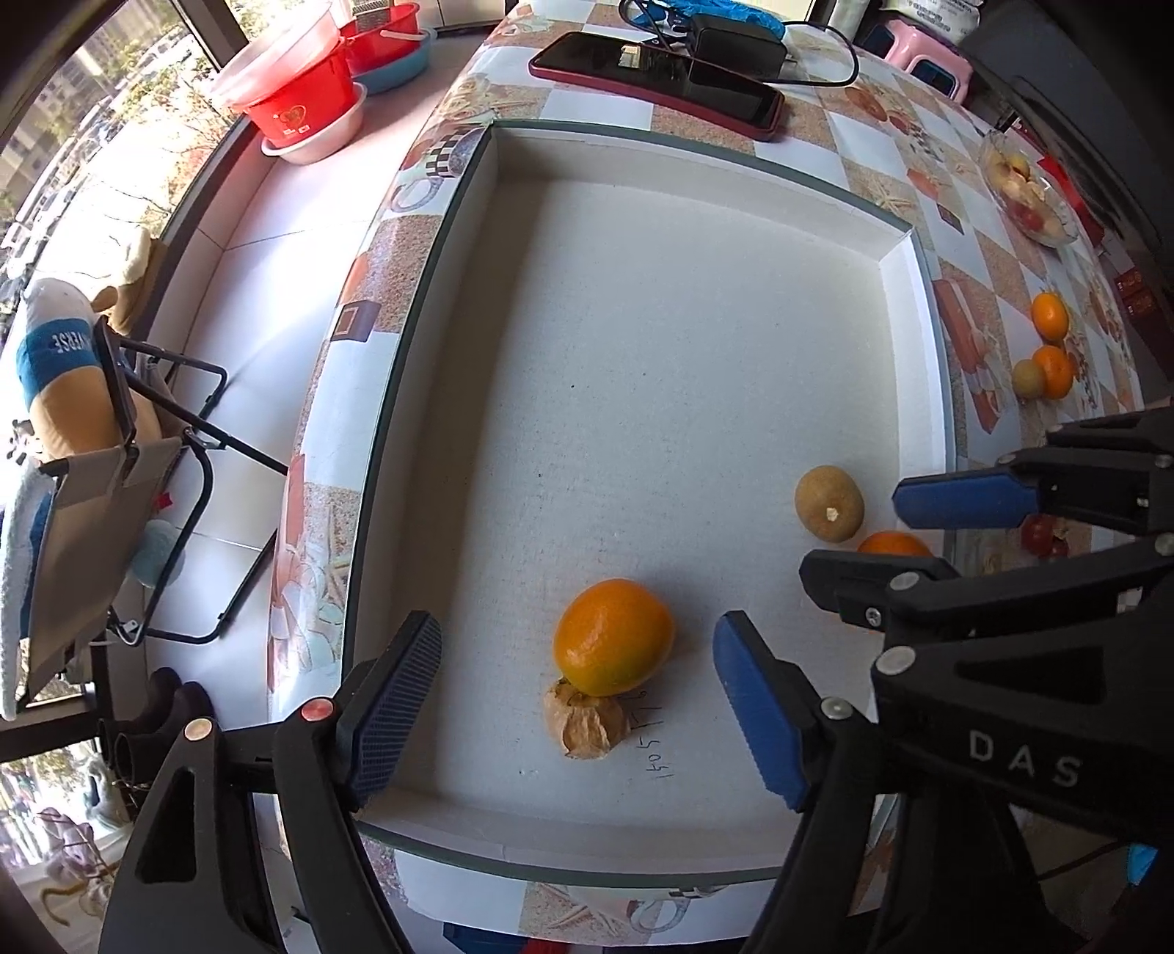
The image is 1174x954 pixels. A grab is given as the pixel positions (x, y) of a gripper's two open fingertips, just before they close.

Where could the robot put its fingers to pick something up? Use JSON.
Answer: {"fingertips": [[517, 633], [671, 690]]}

